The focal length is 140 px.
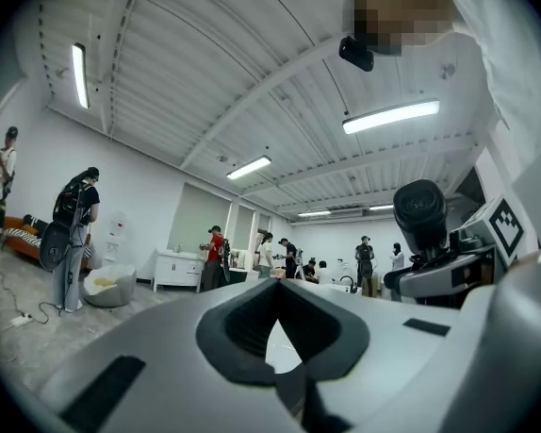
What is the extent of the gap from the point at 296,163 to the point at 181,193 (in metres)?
2.822

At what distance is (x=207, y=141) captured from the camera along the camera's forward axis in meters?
2.088

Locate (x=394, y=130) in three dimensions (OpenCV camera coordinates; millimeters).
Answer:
(1842, -1279, 1490)

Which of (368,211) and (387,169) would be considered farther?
(368,211)

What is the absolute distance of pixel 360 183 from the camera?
3.058 meters

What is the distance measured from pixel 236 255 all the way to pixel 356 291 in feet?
11.907

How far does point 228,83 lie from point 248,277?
4.679m

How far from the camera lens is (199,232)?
351.8 centimetres

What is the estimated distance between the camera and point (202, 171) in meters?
3.359

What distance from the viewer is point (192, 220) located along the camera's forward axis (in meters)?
3.407

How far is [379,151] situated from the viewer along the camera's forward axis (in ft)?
6.465

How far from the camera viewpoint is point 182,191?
3.228 m

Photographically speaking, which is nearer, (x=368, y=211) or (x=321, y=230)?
(x=368, y=211)

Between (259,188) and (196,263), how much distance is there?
8.032ft

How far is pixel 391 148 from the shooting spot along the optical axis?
5.975 feet

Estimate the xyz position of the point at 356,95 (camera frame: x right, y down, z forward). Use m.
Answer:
(1.016, -1.441, 1.206)

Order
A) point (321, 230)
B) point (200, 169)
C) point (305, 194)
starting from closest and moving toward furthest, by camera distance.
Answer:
point (200, 169) → point (305, 194) → point (321, 230)

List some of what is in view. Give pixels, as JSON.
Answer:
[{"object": "hair dryer", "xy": [420, 217]}]
